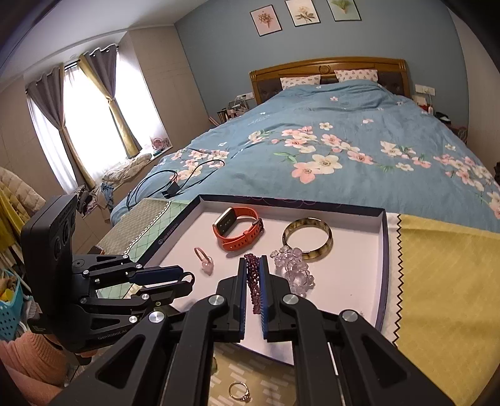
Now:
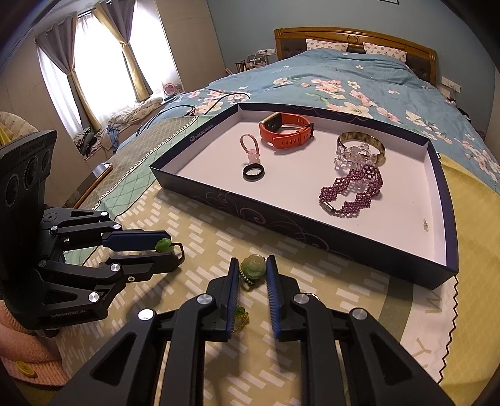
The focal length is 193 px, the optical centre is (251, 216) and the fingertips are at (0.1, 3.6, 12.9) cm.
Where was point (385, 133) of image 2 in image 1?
[336, 213]
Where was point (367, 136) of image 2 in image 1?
[315, 221]
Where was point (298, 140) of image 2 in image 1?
[246, 241]
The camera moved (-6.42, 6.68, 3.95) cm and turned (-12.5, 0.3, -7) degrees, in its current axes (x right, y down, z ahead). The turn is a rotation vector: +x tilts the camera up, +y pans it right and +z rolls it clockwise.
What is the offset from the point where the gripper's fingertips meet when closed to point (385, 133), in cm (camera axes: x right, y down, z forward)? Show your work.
Match in image 1: (336, 213)
Lens distortion: too large to triangulate
Depth ≈ 18.6 cm
Right of the camera ≈ 17.4 cm
Down from the camera ≈ -10.7 cm
From the fingertips = (right, down, depth) − fingertips = (17.4, -10.7, 18.6) − (0.1, 3.6, 12.9) = (17.3, -14.3, 5.7) cm
Between the fingers? no
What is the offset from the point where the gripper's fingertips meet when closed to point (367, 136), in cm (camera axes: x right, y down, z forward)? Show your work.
Match in image 1: (315, 221)
Lens distortion: too large to triangulate
Depth ≈ 20.0 cm
Right of the camera ≈ 15.0 cm
Down from the camera ≈ -10.3 cm
From the fingertips = (right, down, depth) − fingertips = (15.0, -10.3, 20.0) − (0.1, 3.6, 12.9) = (14.9, -13.9, 7.1) cm
Between the fingers? no
